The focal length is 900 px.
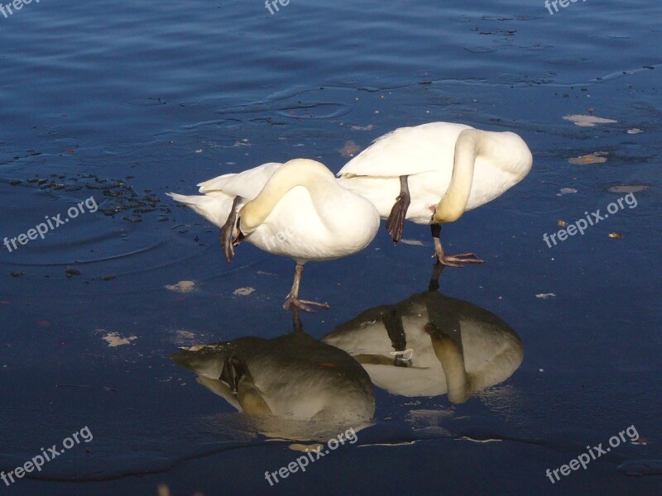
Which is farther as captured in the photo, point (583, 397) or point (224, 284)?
point (224, 284)

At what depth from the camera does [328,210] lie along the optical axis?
5566 millimetres

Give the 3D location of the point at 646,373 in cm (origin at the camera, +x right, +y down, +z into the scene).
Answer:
(179, 71, 507)

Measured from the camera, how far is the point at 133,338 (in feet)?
18.3

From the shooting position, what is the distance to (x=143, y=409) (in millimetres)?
4844

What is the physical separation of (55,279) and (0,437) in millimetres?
1929

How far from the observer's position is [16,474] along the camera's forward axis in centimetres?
435

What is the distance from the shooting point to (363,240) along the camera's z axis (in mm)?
5684

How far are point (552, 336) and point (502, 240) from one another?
1452mm

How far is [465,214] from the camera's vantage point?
7.49 m

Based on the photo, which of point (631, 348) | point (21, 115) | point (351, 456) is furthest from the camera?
point (21, 115)

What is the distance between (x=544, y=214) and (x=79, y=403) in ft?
13.1

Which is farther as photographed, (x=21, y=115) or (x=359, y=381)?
(x=21, y=115)

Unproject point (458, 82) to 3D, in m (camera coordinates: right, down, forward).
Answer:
(1.49, -1.95, 10.52)

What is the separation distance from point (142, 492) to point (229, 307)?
1915mm

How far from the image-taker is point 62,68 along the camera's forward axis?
1153cm

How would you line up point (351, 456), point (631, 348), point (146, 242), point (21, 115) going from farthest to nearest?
1. point (21, 115)
2. point (146, 242)
3. point (631, 348)
4. point (351, 456)

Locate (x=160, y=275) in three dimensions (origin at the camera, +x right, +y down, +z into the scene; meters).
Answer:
(-1.22, 0.20, 6.41)

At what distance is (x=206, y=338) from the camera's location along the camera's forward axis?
5.57m

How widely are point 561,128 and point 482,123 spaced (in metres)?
0.79

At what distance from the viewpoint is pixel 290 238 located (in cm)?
574

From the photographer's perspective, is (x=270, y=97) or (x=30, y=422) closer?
(x=30, y=422)

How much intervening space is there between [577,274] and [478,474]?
7.83 ft
